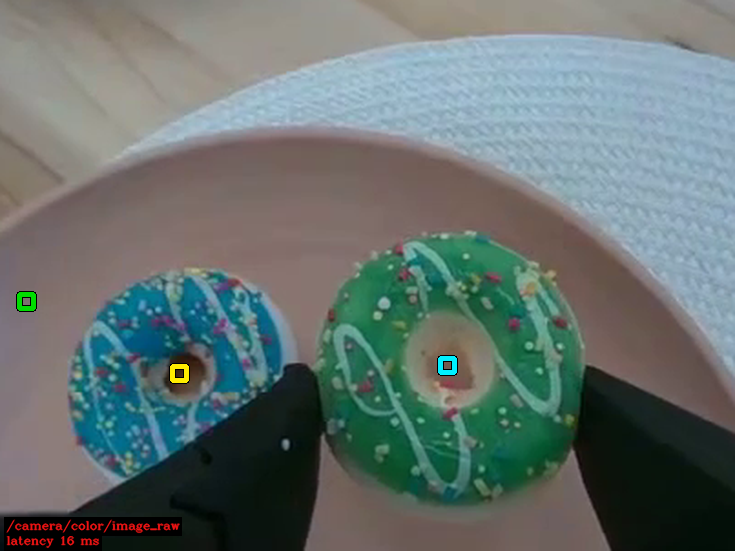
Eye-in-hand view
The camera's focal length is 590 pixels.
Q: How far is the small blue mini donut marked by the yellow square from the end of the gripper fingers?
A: 5.4 centimetres.
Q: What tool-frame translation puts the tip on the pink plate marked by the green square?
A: To get to the pink plate marked by the green square: 9.1 centimetres to the left, 0.7 centimetres up and 2.6 centimetres forward.
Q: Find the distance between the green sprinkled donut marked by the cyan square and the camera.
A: About 9.8 centimetres from the camera.
